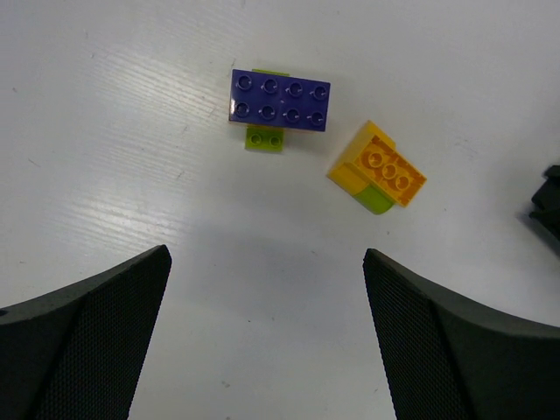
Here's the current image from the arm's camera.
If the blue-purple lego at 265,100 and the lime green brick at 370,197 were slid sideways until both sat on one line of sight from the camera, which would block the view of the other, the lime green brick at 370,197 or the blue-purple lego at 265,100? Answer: the blue-purple lego
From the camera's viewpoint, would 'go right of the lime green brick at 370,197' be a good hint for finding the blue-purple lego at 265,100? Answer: no
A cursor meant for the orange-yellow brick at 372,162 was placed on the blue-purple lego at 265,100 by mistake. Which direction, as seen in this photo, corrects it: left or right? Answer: right
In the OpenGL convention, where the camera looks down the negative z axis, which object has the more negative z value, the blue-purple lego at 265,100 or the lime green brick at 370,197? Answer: the lime green brick
